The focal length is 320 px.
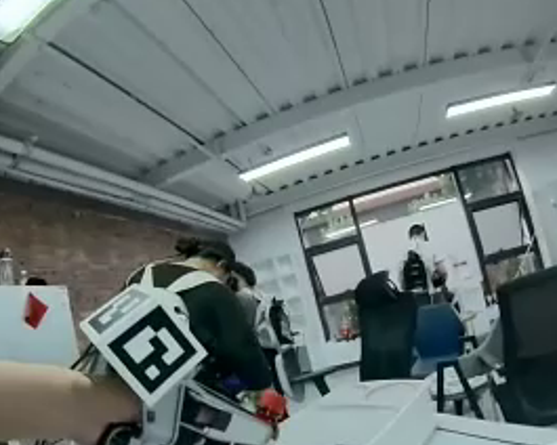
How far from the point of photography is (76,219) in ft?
8.91

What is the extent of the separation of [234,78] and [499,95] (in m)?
2.35

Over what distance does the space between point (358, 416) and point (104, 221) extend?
3178mm

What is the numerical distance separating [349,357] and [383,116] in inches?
127.19

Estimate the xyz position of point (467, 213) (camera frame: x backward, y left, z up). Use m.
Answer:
(-3.912, -2.568, 0.215)

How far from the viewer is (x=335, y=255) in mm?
4425

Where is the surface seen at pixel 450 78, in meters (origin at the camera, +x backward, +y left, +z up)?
(-2.527, -1.463, 1.343)

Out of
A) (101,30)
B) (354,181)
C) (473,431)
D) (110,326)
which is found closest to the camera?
(110,326)

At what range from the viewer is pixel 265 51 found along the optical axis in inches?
91.20

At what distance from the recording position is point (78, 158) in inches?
115.28

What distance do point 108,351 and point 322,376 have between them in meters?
1.54

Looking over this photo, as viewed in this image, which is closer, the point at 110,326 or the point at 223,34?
the point at 110,326

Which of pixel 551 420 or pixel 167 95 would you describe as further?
pixel 167 95

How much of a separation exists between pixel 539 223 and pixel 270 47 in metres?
3.75

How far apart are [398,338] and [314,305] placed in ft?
10.29

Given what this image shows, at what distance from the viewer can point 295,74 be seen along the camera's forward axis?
261.4cm

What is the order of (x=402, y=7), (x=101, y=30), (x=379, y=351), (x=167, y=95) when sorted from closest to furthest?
(x=379, y=351) < (x=101, y=30) < (x=402, y=7) < (x=167, y=95)

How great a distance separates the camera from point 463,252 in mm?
3830

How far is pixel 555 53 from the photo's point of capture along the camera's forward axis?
86.73 inches

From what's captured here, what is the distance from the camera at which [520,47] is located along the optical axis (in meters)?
2.34

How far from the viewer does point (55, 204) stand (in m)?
2.56

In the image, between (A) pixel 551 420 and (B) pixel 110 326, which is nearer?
(B) pixel 110 326

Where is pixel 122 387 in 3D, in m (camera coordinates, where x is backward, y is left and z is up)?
(-0.225, 0.130, -0.126)
